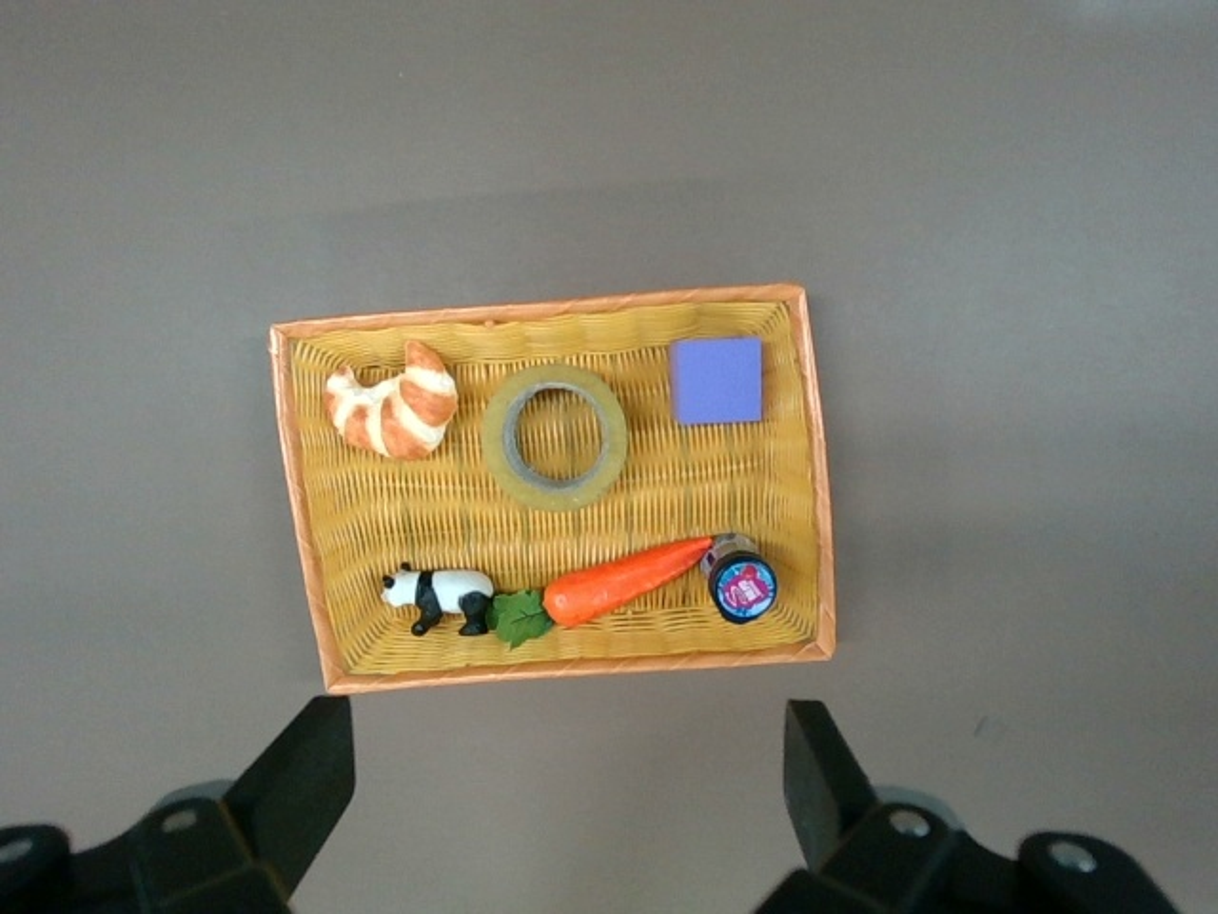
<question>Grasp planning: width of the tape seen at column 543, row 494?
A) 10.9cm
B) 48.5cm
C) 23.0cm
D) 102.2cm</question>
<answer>A)</answer>
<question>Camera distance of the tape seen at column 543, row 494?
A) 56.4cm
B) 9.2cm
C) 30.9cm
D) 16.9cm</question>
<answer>A)</answer>
